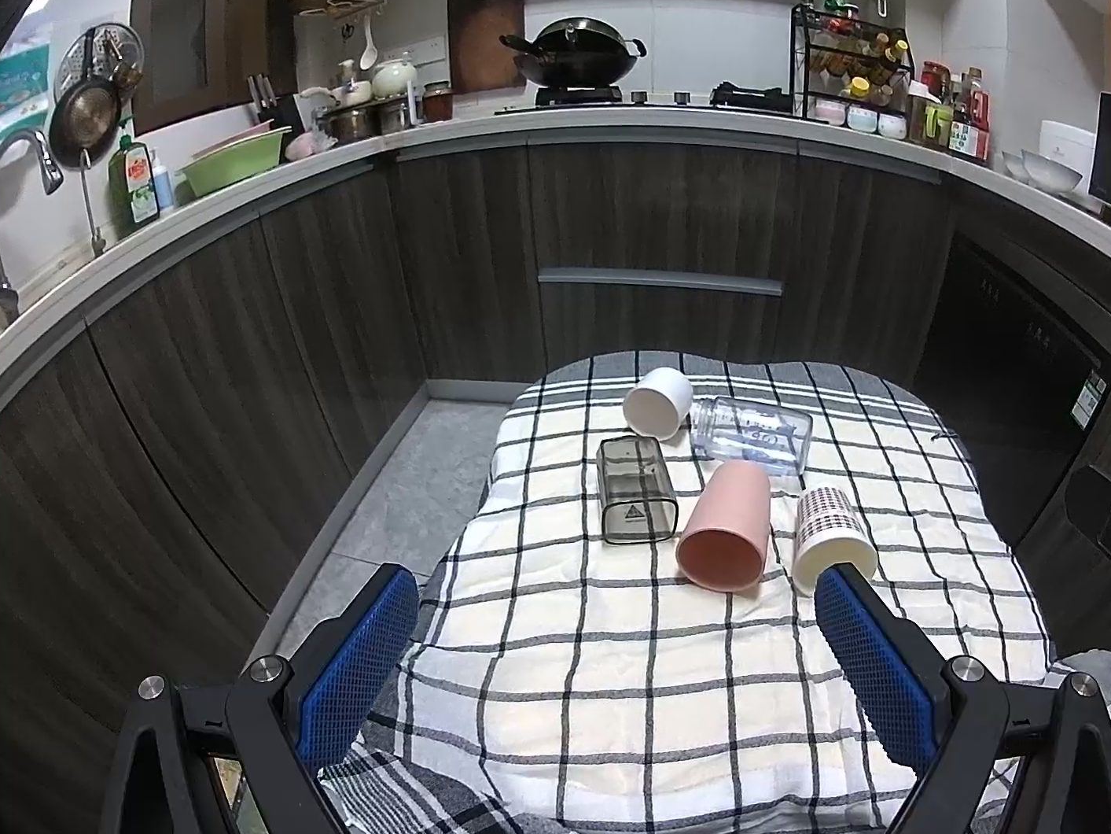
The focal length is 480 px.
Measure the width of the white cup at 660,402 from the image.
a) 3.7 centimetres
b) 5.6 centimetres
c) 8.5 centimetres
c) 8.5 centimetres

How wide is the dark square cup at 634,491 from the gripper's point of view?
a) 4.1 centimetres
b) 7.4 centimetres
b) 7.4 centimetres

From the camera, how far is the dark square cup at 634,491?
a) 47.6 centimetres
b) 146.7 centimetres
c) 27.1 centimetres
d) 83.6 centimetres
a) 47.6 centimetres

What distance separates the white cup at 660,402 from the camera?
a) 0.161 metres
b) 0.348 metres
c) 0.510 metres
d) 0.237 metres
c) 0.510 metres

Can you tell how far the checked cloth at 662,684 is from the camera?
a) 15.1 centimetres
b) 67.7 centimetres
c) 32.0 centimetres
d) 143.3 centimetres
c) 32.0 centimetres

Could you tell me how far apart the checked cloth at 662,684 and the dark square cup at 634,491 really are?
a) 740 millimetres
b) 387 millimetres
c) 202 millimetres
c) 202 millimetres

